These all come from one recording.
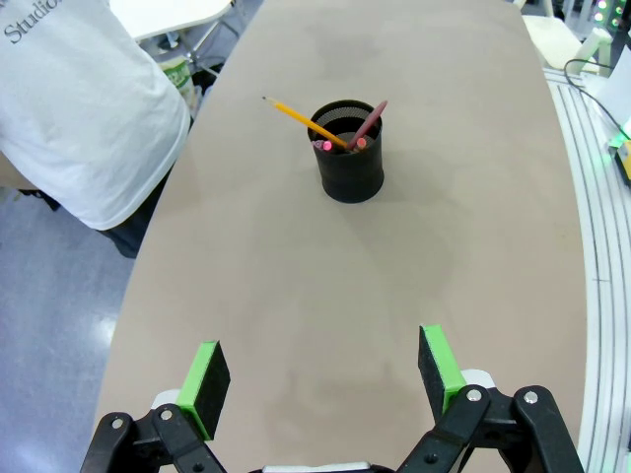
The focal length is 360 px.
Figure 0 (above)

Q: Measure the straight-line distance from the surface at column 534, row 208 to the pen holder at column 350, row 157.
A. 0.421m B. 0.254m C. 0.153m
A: B.
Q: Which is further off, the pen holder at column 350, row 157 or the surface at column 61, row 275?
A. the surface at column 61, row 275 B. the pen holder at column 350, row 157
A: A.
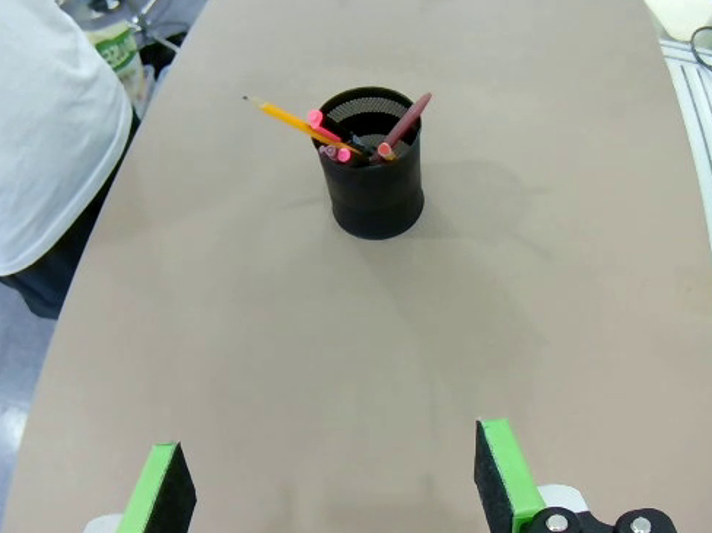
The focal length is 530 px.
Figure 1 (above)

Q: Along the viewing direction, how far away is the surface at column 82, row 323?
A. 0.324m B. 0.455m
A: B.
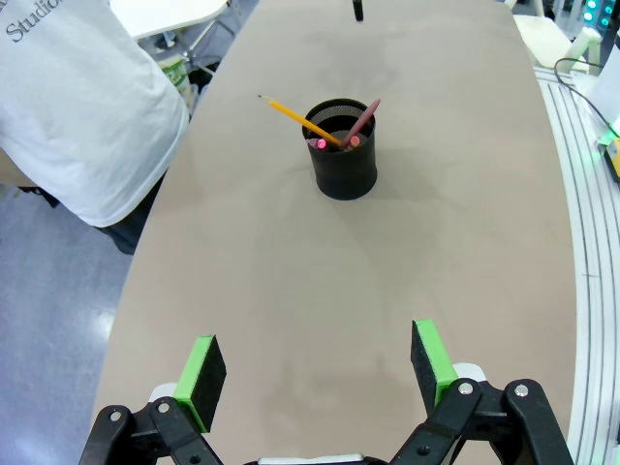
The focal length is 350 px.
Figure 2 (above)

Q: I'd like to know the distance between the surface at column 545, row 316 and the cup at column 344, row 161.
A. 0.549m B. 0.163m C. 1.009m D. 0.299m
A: D.
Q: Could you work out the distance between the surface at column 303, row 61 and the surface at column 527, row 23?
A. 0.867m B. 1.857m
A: A.
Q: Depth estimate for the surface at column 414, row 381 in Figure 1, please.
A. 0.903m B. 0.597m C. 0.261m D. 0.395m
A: D.
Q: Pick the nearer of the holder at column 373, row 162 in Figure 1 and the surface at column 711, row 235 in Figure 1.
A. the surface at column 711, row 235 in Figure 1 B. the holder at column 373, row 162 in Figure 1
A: B.
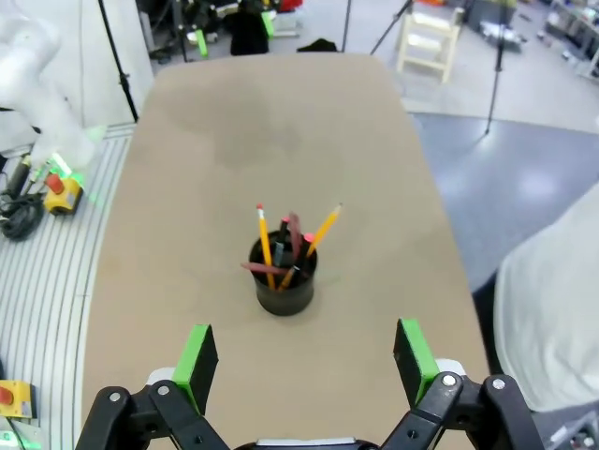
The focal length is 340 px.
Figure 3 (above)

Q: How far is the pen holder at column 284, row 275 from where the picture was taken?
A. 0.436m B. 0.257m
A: A.
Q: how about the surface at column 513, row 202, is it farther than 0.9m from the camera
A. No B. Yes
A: B.
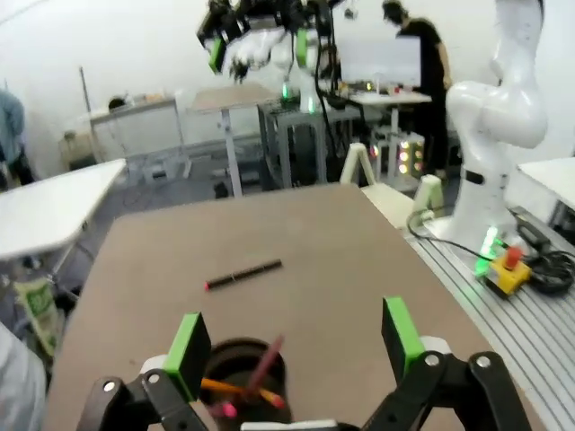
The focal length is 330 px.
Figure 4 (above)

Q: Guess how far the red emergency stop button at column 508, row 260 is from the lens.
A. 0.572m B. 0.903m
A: A.
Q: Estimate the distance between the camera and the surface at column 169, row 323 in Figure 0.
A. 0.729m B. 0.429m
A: B.
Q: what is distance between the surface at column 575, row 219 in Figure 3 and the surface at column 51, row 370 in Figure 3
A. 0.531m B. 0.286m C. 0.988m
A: C.
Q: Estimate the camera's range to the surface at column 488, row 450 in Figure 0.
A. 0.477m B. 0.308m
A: B.
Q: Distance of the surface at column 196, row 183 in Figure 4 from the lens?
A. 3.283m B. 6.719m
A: A.
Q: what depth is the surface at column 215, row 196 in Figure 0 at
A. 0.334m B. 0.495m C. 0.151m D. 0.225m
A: B.
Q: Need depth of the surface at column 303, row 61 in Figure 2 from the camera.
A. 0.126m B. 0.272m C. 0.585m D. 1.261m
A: C.
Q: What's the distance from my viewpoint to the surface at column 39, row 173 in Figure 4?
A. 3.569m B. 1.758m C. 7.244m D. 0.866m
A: A.
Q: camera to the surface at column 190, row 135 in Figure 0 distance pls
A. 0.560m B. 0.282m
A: A.
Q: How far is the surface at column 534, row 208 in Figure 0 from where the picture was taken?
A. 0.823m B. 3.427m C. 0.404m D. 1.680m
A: C.
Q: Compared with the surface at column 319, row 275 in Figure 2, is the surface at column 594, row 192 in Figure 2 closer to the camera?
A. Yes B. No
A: B.
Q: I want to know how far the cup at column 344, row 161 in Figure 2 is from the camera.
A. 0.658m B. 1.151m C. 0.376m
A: C.
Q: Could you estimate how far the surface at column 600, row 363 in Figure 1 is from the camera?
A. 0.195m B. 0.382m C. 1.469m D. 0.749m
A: B.
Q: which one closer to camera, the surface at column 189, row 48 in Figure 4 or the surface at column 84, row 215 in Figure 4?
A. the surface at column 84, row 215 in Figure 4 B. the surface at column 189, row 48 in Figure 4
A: A.
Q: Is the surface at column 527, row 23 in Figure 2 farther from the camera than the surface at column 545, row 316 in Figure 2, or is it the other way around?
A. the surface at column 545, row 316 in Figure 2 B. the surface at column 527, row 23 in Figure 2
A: B.
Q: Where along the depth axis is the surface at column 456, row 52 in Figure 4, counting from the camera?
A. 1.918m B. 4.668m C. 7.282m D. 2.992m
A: D.
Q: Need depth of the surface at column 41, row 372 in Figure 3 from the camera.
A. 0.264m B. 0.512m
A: B.
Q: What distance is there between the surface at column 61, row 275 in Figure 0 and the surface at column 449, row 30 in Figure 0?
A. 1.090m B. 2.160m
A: B.
